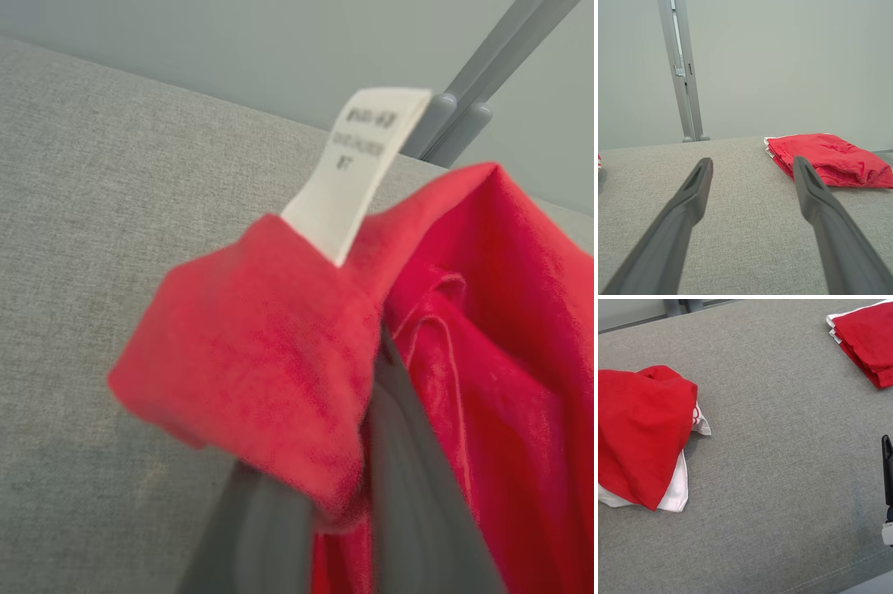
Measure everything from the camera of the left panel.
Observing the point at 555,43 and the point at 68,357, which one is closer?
the point at 68,357

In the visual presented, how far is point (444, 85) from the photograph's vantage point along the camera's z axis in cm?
51.4

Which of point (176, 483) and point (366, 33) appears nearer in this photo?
point (176, 483)

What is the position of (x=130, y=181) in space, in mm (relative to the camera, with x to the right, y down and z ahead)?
(-79, -55, 195)

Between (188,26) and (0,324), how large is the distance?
1.497ft

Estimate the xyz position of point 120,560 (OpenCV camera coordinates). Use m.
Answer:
(-0.058, 0.087, 0.137)

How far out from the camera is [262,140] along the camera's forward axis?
9.33 inches

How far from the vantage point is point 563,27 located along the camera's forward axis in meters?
0.433

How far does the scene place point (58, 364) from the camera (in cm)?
15.4

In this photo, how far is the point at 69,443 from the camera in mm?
145

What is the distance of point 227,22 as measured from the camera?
46.1 centimetres

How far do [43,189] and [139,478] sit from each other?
5.05 inches

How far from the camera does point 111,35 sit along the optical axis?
0.460m

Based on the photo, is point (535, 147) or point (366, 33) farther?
point (535, 147)

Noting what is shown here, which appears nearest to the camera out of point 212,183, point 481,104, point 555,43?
point 212,183

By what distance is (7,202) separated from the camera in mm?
173

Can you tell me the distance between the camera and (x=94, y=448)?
147mm

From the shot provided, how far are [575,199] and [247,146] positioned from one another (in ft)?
2.447

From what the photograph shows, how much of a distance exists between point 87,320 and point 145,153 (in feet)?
0.302

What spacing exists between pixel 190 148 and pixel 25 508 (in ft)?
0.561

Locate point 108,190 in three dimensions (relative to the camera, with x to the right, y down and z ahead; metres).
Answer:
(-0.086, -0.049, 0.189)

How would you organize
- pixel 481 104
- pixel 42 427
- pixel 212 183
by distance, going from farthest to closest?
pixel 481 104, pixel 212 183, pixel 42 427

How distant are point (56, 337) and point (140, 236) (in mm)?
54
